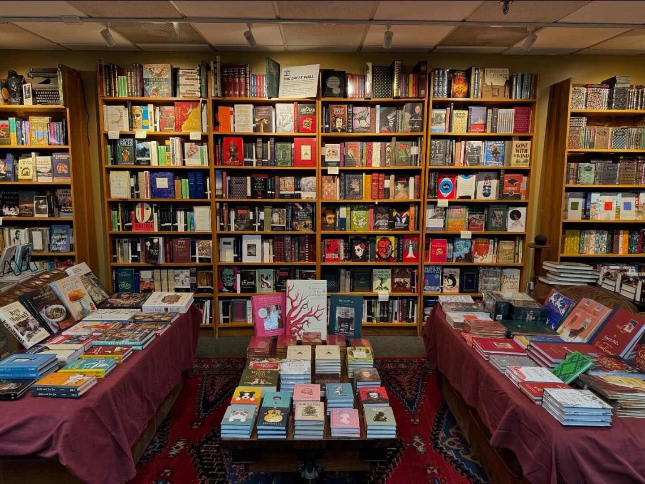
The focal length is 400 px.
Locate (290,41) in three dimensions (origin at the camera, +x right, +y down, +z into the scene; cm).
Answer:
(-31, -192, 381)

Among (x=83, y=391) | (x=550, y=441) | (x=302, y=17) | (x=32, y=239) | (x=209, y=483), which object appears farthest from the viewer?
(x=32, y=239)

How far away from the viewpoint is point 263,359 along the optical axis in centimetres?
253

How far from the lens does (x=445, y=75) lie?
157 inches

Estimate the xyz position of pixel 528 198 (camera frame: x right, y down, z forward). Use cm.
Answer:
(216, -46, 418)

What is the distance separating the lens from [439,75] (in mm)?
3992

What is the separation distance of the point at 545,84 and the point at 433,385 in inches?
133

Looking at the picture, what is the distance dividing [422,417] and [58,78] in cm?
443

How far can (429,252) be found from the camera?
432 centimetres

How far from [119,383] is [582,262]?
180 inches

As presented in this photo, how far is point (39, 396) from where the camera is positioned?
185cm

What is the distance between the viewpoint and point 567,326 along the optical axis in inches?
101

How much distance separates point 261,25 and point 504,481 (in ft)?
11.8

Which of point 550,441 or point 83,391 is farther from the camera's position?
point 83,391

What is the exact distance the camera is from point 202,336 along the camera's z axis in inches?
170

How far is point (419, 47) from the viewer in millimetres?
3979

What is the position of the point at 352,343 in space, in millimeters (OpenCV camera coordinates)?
(202, 686, 2701)

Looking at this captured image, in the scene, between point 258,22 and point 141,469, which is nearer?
point 141,469

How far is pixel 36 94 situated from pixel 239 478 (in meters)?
3.99

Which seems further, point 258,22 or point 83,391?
point 258,22

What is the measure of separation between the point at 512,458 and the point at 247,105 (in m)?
3.61

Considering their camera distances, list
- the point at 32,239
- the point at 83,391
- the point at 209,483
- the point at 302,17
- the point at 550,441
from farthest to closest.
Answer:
1. the point at 32,239
2. the point at 302,17
3. the point at 209,483
4. the point at 83,391
5. the point at 550,441

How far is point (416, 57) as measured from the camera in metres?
4.22
